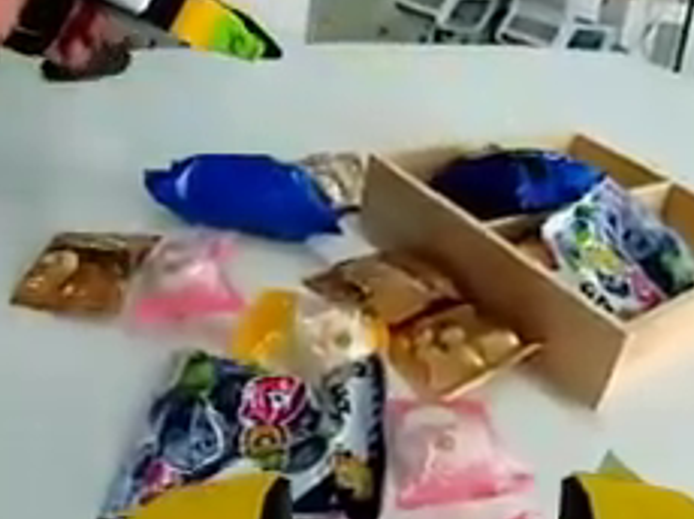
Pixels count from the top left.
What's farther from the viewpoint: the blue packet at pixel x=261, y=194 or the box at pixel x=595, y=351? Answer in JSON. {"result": "blue packet"}
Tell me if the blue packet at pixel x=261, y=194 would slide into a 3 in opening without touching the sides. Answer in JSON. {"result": true}
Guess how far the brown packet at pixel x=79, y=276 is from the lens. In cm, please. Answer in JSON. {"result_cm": 28.2}
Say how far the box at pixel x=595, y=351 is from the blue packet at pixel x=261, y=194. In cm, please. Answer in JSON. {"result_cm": 19.9}
